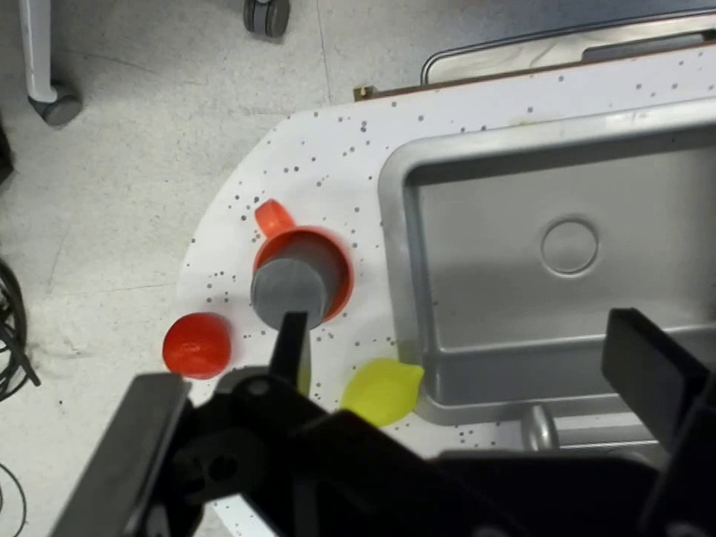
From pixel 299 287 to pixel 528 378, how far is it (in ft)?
0.603

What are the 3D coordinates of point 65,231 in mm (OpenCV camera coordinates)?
(-500, -63, 945)

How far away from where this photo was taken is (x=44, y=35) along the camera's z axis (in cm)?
76.8

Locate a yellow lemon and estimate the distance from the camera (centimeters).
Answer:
[382,391], 33.1 centimeters

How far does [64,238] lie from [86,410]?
0.332 meters

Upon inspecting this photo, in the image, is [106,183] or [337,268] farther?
[106,183]

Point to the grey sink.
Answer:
(488, 299)

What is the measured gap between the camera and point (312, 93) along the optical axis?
83.6cm

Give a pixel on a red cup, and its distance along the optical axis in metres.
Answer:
[274,215], 0.331 metres

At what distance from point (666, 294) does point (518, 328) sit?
0.107 m

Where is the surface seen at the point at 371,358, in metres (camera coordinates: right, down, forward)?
(0.009, 0.059, 0.356)

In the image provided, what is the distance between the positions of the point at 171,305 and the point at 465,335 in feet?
2.197

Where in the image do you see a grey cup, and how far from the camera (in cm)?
(289, 287), 28.4 cm

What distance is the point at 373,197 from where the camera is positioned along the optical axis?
0.328 metres

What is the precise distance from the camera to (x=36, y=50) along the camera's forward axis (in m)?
0.768

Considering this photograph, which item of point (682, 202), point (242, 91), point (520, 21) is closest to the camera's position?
point (682, 202)

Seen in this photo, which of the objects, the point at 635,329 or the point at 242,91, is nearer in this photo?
the point at 635,329

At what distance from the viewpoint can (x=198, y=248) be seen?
354 millimetres

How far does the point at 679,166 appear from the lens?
0.373 m

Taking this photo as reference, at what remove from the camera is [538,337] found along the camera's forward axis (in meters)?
0.415

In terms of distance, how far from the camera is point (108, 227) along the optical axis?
93.3 cm
